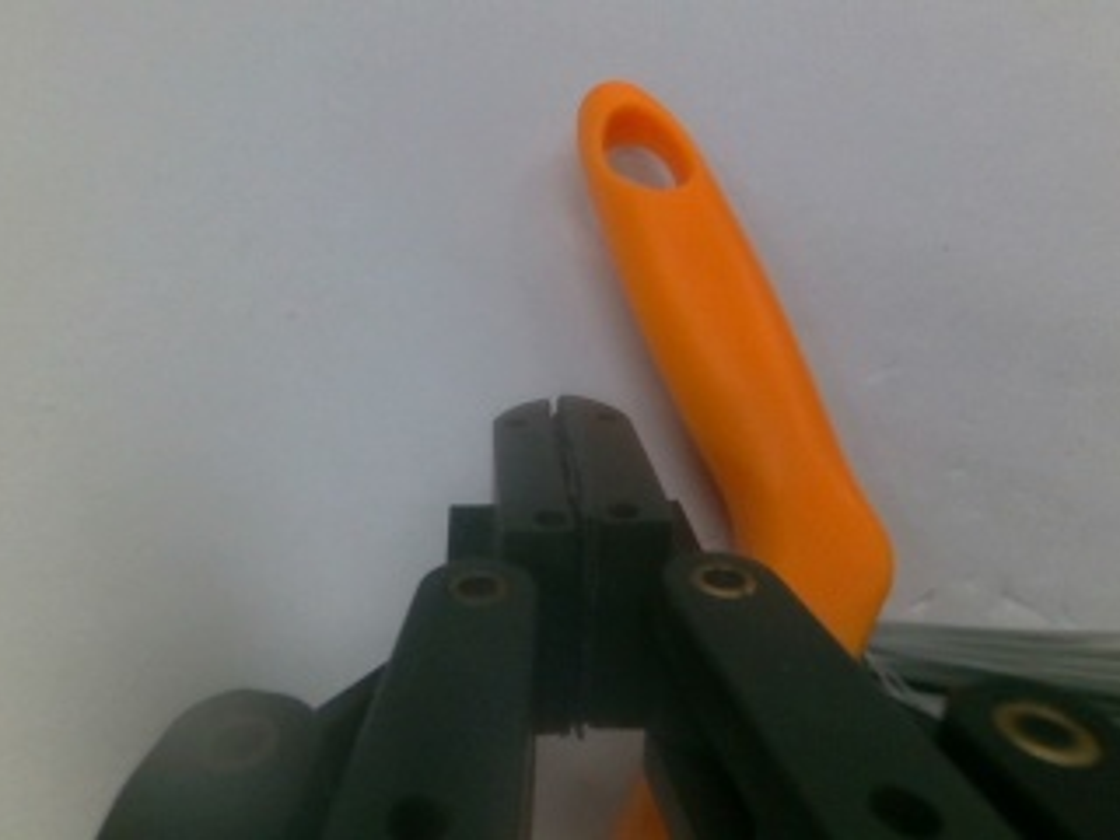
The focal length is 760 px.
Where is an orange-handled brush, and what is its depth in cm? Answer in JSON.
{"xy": [729, 369], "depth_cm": 10.2}
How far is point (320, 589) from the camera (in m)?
0.12
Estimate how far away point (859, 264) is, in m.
0.15
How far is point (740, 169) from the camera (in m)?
0.16
